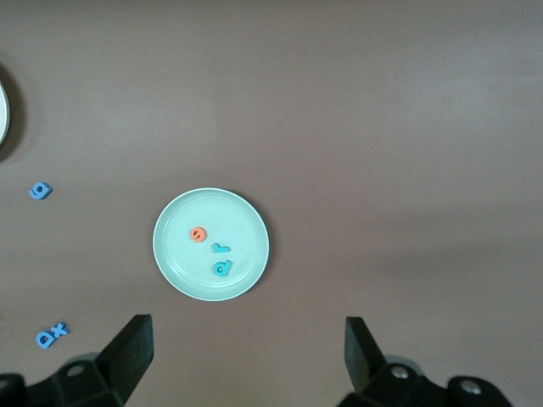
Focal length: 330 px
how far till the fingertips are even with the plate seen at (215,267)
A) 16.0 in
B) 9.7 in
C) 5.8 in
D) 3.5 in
A
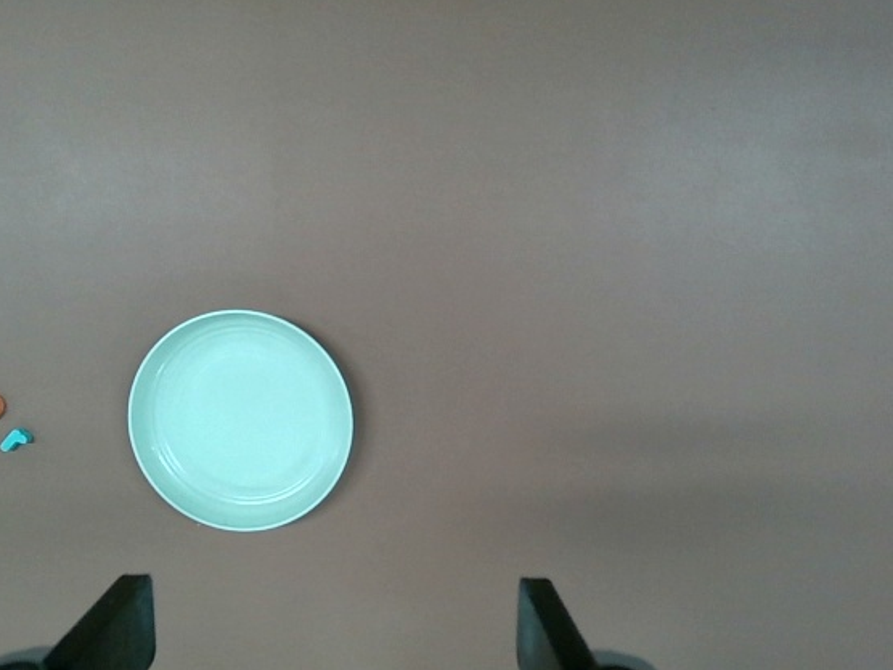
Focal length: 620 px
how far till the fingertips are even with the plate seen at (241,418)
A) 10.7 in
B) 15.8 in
B
